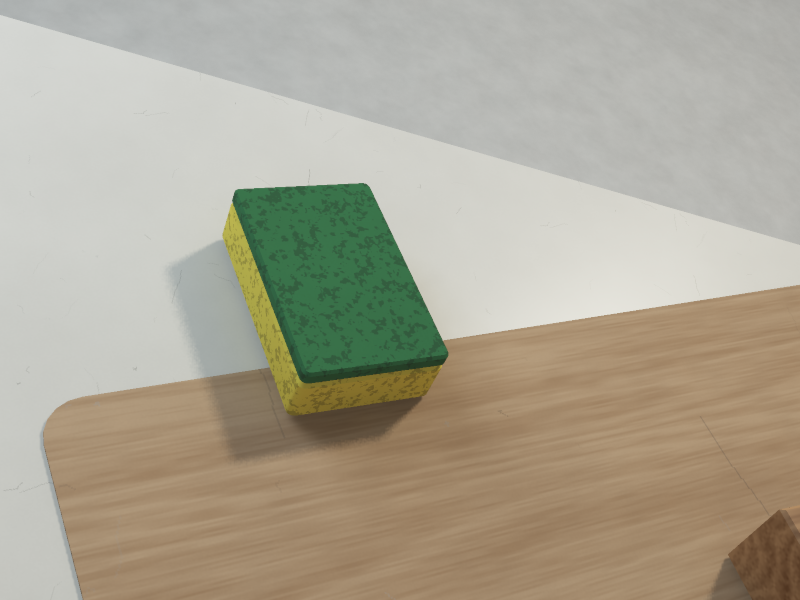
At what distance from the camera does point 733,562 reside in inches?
15.63

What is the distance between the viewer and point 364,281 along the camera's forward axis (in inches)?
15.55

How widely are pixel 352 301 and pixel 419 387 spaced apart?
0.040 meters

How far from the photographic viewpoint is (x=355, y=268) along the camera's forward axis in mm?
398

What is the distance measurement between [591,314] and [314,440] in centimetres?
14.8

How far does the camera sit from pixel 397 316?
389mm

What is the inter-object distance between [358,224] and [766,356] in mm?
198

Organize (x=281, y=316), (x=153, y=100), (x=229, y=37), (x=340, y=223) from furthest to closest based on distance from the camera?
(x=229, y=37) → (x=153, y=100) → (x=340, y=223) → (x=281, y=316)

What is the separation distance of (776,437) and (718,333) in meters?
0.054

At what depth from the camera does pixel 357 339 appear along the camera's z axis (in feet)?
1.234

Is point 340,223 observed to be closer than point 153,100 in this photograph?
Yes

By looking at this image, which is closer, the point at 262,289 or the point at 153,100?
the point at 262,289

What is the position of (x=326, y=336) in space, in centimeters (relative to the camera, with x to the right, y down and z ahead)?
(-2.5, 1.3, 37.3)

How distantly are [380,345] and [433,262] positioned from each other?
8.5 cm

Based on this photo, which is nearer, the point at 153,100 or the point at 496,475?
the point at 496,475

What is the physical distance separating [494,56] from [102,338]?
1.537 meters

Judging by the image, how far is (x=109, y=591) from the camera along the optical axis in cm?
31.9

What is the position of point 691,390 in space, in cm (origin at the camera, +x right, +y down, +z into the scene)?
(12.2, 3.8, 45.1)

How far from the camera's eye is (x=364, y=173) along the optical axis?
47.6 cm

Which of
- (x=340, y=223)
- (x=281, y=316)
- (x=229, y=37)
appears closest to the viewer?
(x=281, y=316)

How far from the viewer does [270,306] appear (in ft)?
1.257

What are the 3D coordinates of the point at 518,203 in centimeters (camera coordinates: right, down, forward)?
(5.4, -4.4, 49.6)

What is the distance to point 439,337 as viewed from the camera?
389 millimetres
